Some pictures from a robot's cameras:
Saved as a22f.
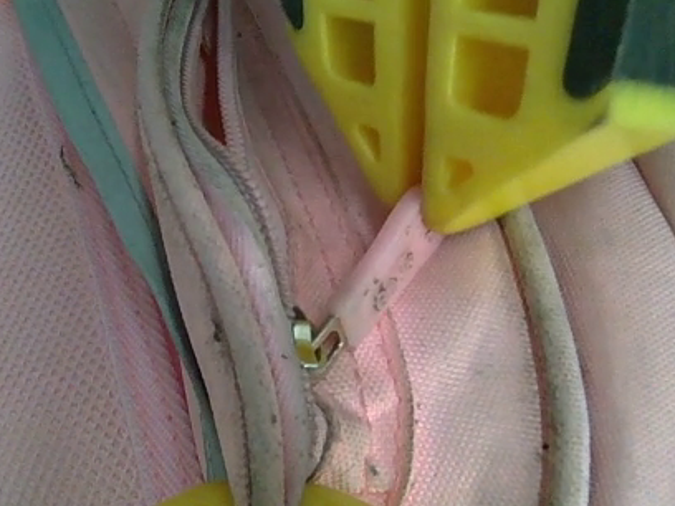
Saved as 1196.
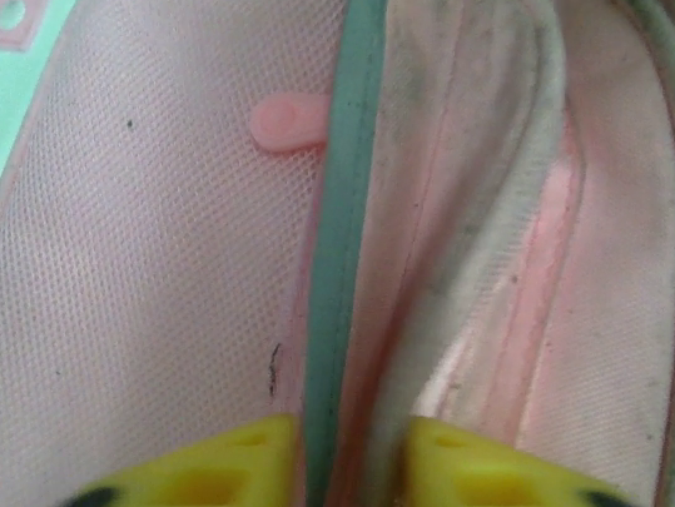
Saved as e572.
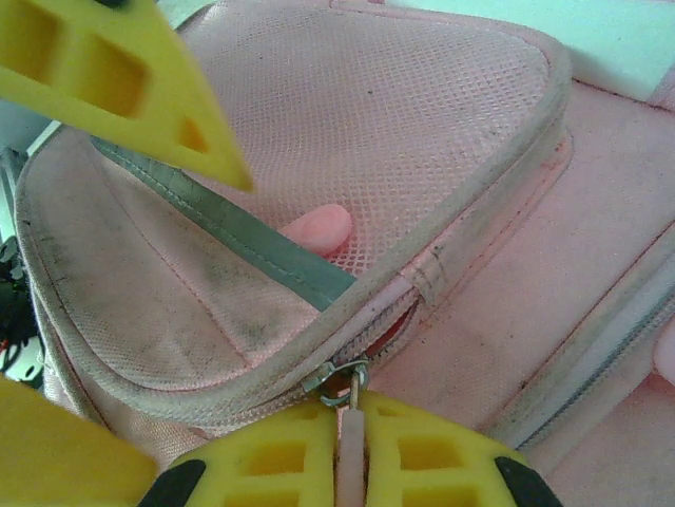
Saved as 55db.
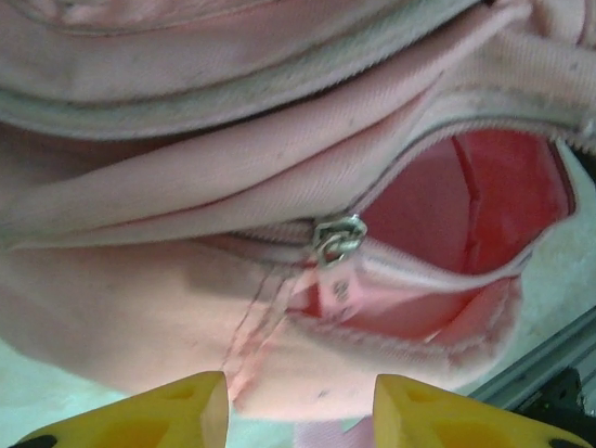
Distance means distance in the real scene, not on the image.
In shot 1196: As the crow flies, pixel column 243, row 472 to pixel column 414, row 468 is 1 in.
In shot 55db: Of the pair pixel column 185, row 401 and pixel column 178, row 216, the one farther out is pixel column 178, row 216.
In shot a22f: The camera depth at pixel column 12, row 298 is 5 in.
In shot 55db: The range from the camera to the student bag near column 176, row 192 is 4 in.
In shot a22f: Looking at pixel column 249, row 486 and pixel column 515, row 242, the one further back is pixel column 515, row 242.
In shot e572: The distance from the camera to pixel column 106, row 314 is 4 in.
